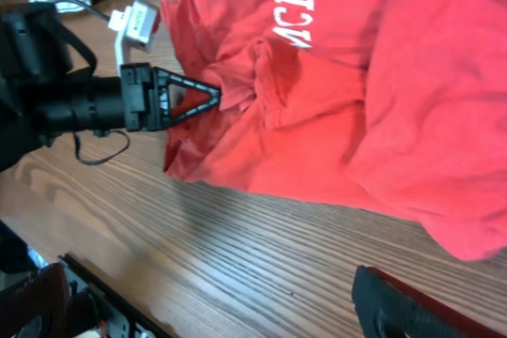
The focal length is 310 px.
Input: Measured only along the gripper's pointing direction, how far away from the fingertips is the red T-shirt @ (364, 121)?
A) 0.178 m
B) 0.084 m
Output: A
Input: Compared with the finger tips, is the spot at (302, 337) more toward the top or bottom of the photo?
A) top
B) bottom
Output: B
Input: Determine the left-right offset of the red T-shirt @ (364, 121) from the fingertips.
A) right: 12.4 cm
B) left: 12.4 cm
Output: A
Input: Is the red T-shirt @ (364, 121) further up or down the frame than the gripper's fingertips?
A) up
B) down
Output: A
